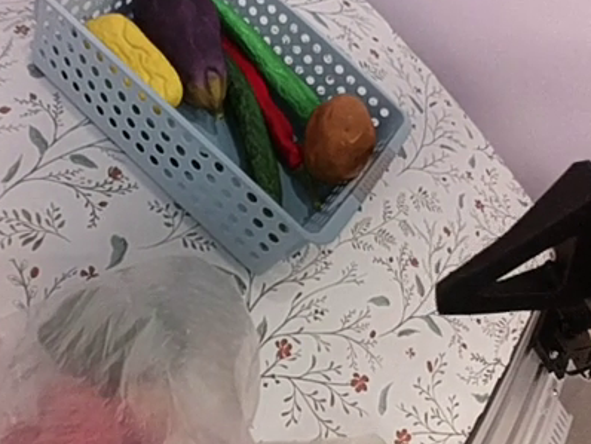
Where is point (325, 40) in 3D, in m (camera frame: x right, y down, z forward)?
(0.030, -0.172, 0.461)

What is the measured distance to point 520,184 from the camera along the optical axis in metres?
0.72

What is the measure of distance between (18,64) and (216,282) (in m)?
0.25

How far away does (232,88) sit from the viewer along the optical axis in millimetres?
444

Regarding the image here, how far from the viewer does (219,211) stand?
1.189ft

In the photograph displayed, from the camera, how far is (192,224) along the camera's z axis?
386 millimetres

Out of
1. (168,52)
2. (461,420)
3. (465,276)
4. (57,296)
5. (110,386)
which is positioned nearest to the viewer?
(465,276)

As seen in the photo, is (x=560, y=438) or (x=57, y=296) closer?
(x=57, y=296)

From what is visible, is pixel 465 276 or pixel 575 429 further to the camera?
pixel 575 429

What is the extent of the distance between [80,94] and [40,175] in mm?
73

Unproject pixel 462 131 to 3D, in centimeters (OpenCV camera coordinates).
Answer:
(24.0, -13.2, 69.7)

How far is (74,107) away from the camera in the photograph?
0.38m

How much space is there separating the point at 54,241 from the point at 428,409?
13.34 inches

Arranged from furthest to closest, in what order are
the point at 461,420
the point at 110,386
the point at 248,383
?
the point at 461,420, the point at 248,383, the point at 110,386

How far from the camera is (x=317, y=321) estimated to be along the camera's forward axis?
1.325ft

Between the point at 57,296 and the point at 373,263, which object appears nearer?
the point at 57,296

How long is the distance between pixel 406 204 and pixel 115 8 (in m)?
0.35

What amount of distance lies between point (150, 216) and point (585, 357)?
0.57 meters

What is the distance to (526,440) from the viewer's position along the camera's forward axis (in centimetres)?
46.9

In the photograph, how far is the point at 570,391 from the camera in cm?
55.3

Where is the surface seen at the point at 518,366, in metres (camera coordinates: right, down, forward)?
(0.253, 0.158, 0.517)

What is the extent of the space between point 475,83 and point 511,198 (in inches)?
8.10

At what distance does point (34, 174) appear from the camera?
335 millimetres
